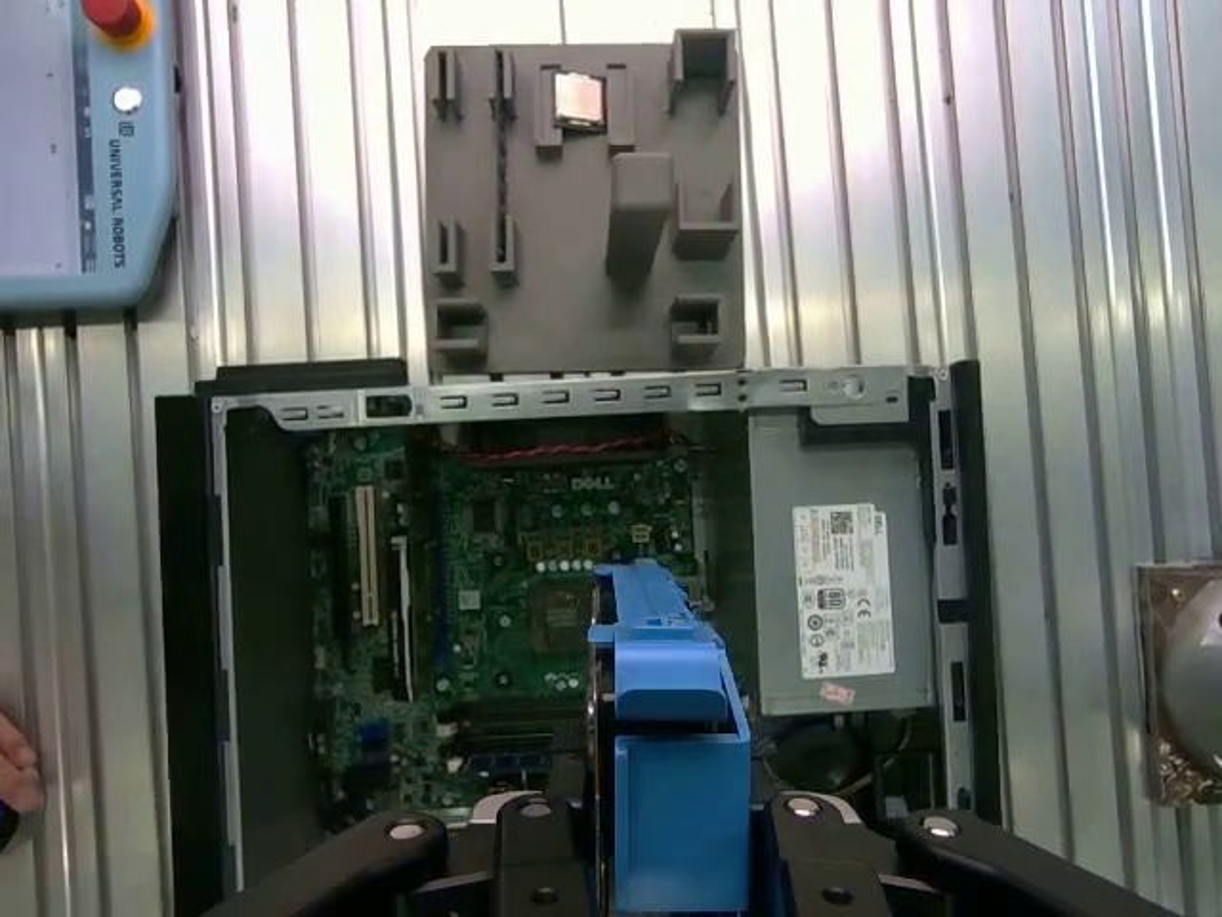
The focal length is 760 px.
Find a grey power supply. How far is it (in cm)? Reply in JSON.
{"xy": [841, 583], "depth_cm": 34.3}
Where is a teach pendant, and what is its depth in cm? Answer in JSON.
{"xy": [84, 151], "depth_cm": 46.7}
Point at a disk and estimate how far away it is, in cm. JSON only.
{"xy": [674, 736], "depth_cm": 12.0}
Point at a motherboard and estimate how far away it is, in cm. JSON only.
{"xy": [516, 575], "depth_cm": 47.9}
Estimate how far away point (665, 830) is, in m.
0.116
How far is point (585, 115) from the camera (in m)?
0.490
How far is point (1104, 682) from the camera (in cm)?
50.7
